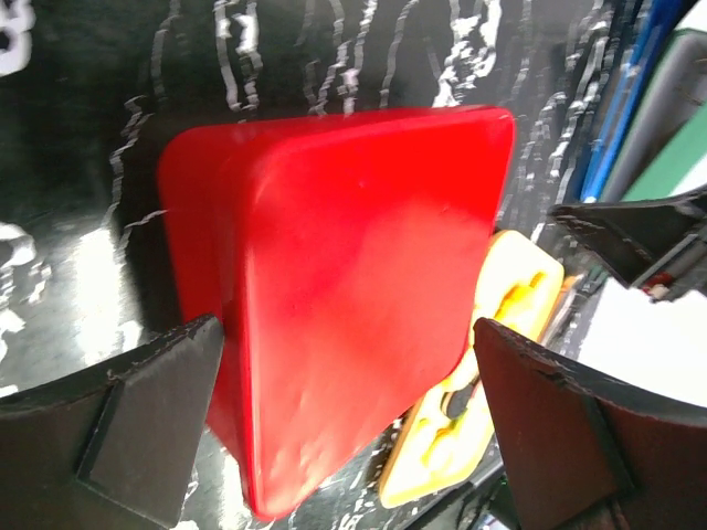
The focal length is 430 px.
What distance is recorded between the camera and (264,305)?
15.0 cm

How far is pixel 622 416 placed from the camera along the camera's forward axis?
70mm

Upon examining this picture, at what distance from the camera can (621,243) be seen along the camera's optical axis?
0.306 meters

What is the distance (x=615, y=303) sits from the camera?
0.822 metres

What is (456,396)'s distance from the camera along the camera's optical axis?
0.457m

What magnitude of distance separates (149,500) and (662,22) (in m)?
0.643

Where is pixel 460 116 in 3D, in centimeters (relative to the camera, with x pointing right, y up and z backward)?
(4.9, 7.1, -19.9)

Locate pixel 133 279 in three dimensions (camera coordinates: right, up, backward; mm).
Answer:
(-101, -5, -195)

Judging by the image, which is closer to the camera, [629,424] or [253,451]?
[629,424]

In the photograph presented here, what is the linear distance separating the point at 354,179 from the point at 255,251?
0.047m

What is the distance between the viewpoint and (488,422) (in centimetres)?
56.5

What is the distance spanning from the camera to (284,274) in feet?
0.496

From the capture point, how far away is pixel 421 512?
54.2 cm

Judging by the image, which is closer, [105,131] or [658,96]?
[105,131]

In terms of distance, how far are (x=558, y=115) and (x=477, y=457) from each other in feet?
1.429

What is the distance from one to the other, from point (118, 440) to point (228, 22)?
6.87 inches

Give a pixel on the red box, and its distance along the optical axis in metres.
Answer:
(354, 276), 0.181 metres
